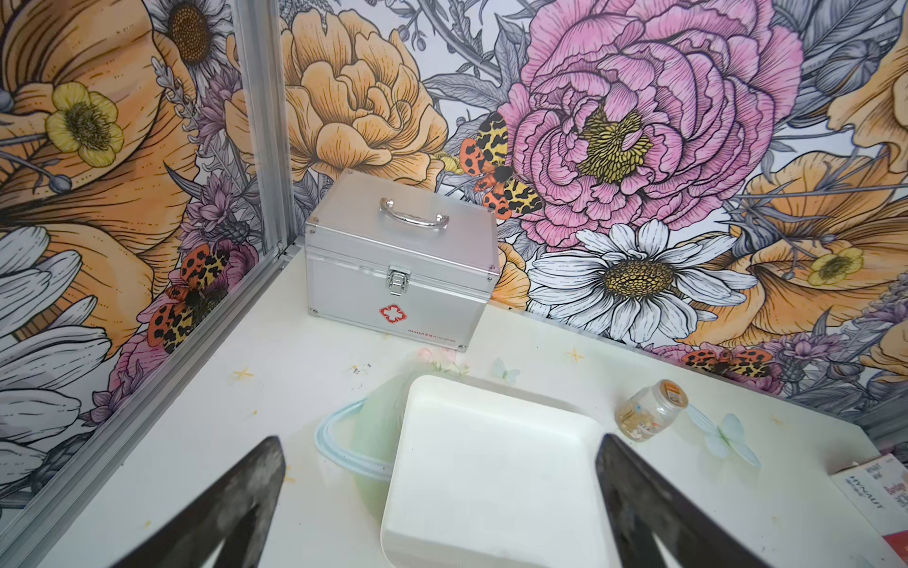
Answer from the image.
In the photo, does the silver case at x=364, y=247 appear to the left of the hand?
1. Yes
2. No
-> 1
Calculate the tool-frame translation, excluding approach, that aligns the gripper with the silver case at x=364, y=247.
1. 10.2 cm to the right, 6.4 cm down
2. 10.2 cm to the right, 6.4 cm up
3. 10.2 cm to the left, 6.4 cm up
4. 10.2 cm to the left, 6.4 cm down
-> 4
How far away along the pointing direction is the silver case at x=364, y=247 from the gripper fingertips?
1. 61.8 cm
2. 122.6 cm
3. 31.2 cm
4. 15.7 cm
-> 3
